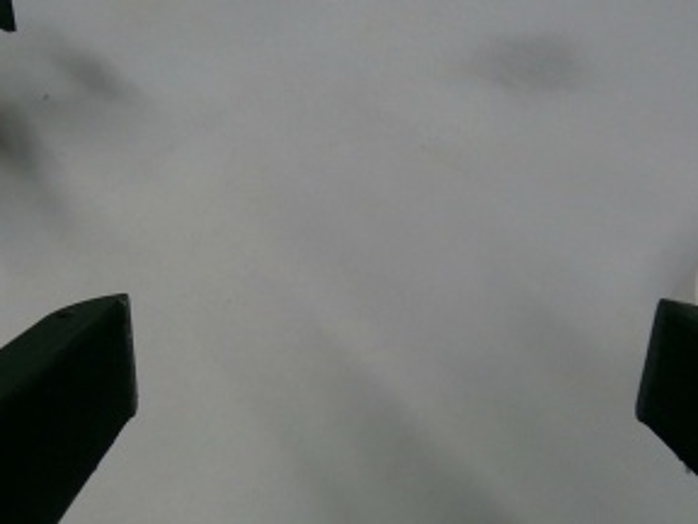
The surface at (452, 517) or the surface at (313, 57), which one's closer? the surface at (452, 517)
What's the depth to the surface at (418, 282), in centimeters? 23.2 cm
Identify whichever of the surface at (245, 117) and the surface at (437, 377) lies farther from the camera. the surface at (245, 117)
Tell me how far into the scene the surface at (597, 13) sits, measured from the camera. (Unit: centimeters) 31.8 cm
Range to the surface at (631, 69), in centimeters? 28.8 cm
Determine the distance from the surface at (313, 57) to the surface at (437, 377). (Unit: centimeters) 22.6 cm
